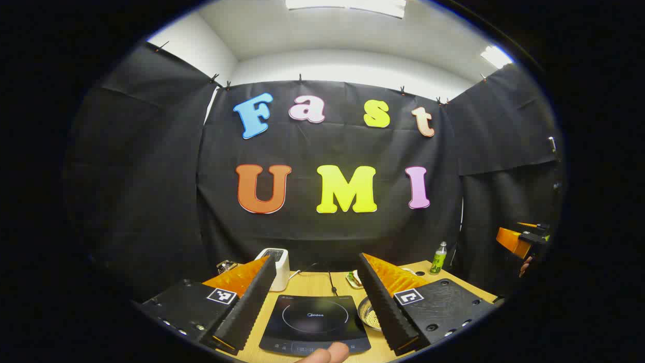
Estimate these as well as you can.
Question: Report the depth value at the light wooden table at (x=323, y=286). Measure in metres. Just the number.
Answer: 0.580

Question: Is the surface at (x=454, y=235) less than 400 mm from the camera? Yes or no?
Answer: No

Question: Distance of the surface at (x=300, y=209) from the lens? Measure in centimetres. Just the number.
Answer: 83.7

